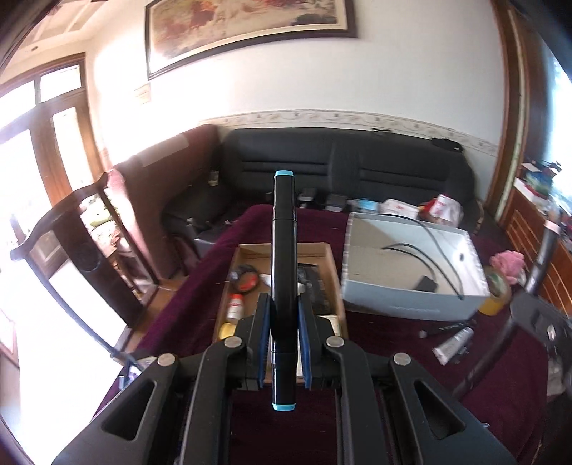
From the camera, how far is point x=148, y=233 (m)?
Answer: 1.20
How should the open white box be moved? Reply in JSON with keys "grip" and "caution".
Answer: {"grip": "hold two opposite sides and keep it level", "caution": "watch the dark cable lying in it so it doesn't snag"}
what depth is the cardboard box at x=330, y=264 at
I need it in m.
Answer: 0.44
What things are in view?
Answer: There is a table with a dark red cover, a white box with a cable, a tan box of assorted items, a black sofa, a wooden chair, a framed picture and windows.
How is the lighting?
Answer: Bright daylight from the windows washes out the left side, while the dark table and sofa are much dimmer.
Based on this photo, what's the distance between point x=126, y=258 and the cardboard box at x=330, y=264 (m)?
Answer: 1.53
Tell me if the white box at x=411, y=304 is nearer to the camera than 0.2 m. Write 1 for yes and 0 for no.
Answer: 0
